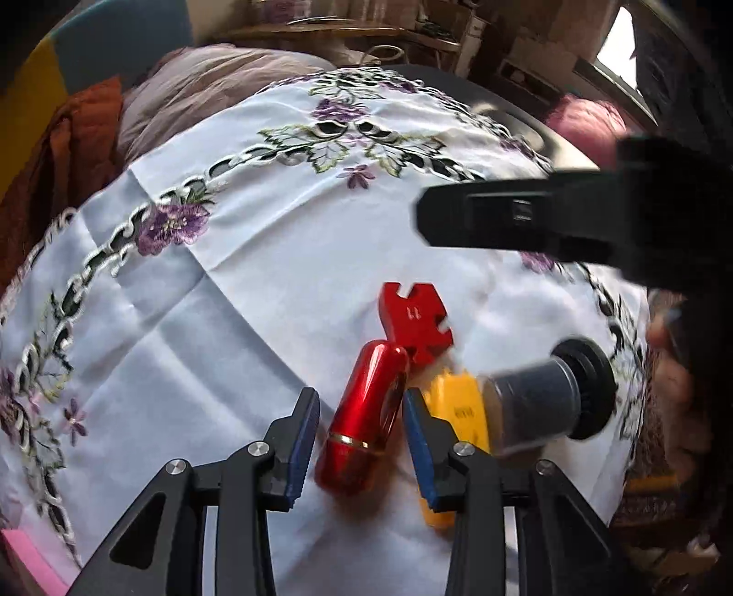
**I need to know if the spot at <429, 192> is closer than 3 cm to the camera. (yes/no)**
no

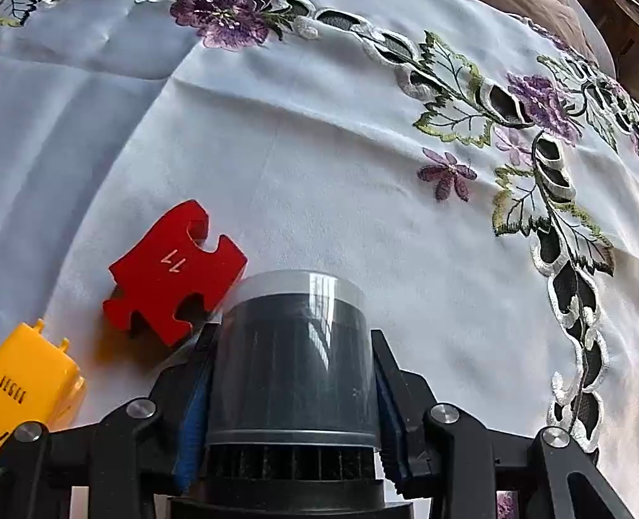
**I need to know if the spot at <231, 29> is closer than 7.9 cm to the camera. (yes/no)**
no

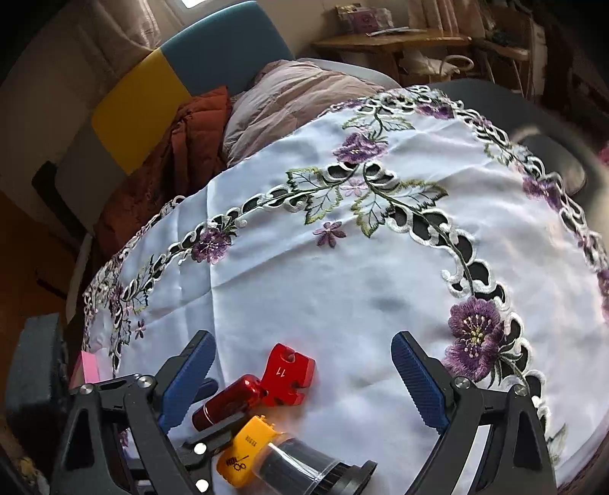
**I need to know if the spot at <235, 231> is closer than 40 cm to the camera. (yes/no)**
yes

